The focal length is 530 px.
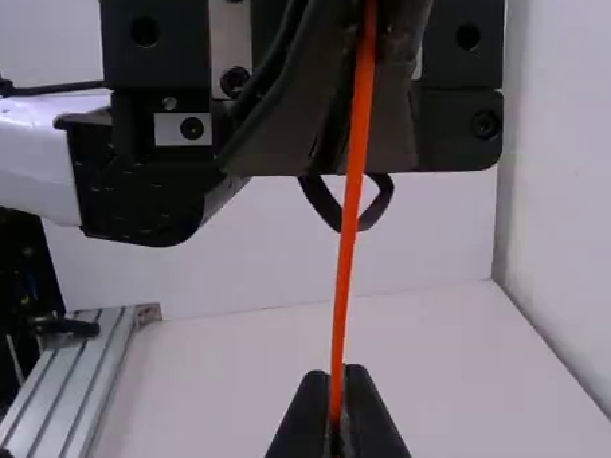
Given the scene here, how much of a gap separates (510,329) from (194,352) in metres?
0.52

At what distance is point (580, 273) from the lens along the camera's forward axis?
2.429 feet

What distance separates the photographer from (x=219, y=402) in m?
0.76

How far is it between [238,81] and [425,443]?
64.5 cm

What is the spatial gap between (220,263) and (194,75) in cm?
80.9

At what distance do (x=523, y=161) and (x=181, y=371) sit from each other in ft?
2.13

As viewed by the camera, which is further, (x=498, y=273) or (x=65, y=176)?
(x=498, y=273)

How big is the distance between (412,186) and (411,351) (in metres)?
0.28

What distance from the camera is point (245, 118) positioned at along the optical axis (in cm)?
10.0

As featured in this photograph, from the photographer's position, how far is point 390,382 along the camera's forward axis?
0.77m

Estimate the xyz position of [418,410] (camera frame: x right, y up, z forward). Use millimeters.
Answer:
(153, -244, 714)

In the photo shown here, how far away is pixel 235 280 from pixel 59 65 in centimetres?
43.8

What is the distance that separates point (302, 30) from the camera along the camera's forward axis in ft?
0.21

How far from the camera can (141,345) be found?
2.934ft

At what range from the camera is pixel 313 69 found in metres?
0.07

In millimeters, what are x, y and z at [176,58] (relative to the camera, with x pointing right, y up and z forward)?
(-31, 42, 128)

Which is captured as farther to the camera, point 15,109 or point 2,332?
point 2,332

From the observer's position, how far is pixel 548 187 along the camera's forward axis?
0.80m

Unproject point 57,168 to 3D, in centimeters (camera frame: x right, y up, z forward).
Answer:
(-11.3, 2.8, 24.3)

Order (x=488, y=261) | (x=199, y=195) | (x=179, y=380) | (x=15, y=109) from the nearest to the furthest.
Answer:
(x=199, y=195)
(x=15, y=109)
(x=179, y=380)
(x=488, y=261)

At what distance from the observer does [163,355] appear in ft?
2.85

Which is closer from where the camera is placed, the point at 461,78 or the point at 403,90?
the point at 403,90

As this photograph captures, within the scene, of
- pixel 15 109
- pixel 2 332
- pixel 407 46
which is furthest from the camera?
pixel 2 332
